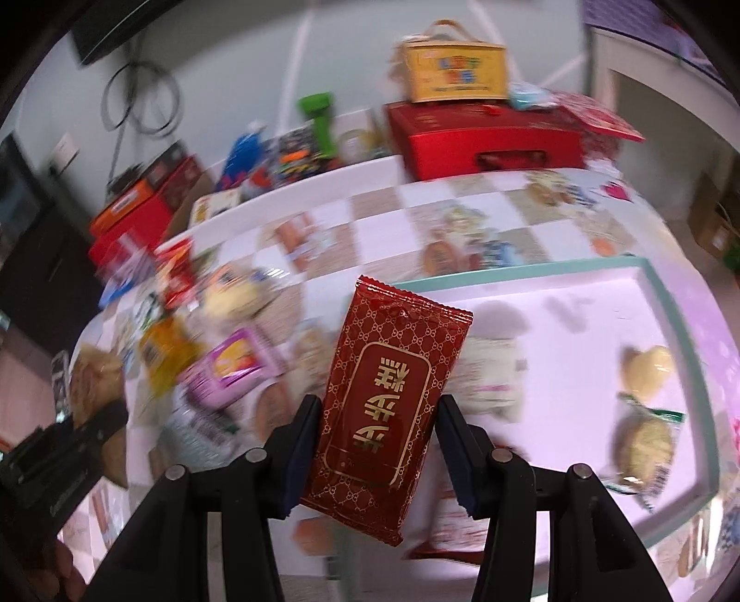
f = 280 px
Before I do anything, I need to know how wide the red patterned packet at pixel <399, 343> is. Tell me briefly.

Around 4.7 cm across.

